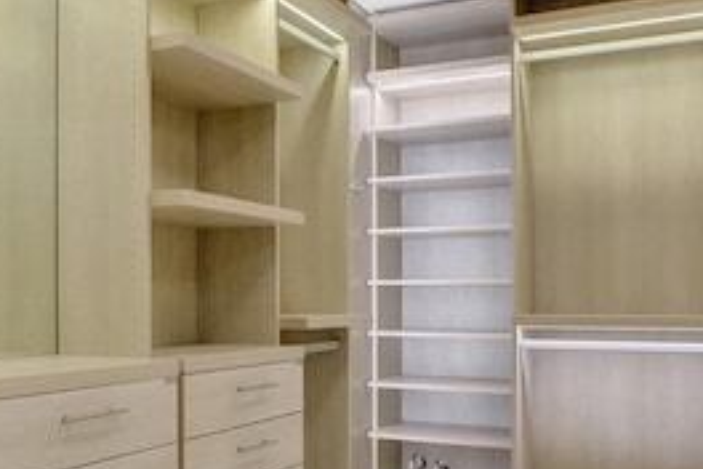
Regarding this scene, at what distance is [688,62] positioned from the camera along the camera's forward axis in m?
3.27

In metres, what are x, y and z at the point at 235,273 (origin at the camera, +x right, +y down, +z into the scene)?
(-0.41, 0.14, 2.77)

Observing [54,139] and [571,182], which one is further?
[571,182]

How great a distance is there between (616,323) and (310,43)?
1597 mm

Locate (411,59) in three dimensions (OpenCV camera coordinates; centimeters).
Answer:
(30, -89, 428)

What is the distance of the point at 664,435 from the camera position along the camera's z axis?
323 centimetres

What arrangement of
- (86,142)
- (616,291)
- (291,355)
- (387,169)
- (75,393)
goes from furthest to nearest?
(387,169), (616,291), (291,355), (86,142), (75,393)

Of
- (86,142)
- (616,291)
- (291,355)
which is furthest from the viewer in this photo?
(616,291)

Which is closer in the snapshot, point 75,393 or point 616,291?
point 75,393

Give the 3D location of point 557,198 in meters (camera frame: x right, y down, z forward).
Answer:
(0.86, -0.14, 3.44)

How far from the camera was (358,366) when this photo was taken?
372 cm

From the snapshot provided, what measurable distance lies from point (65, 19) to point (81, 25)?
0.06 meters

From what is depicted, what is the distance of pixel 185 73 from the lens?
239 centimetres

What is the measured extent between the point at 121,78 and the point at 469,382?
2.20m

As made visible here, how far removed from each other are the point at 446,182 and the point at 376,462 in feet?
4.51

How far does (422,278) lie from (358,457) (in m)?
0.97

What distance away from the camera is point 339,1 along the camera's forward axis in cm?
321

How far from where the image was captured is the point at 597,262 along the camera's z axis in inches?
132

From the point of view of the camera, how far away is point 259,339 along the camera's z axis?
2.70 m

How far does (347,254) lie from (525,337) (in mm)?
820

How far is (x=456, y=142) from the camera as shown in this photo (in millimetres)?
3989

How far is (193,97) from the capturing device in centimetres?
268
